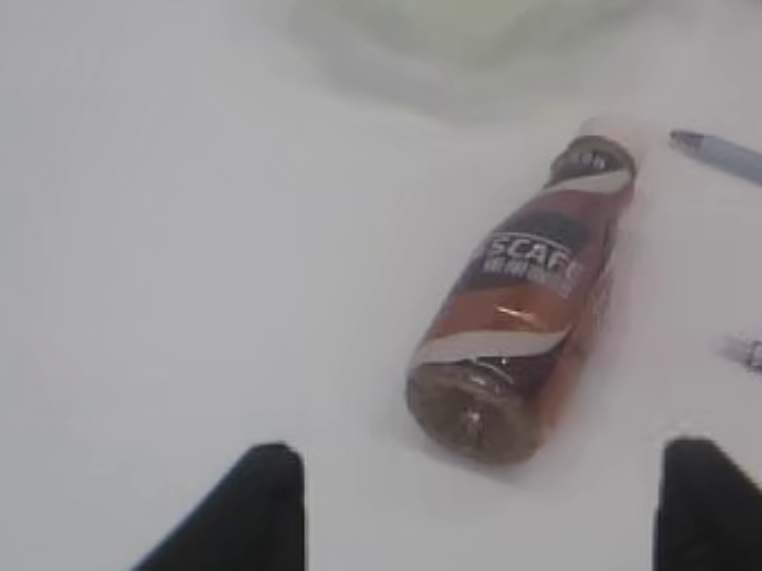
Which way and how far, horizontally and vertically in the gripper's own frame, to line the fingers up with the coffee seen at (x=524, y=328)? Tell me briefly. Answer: Move the gripper 19 millimetres right and 102 millimetres down.
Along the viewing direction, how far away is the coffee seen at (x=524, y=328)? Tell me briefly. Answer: Approximately 396 millimetres.
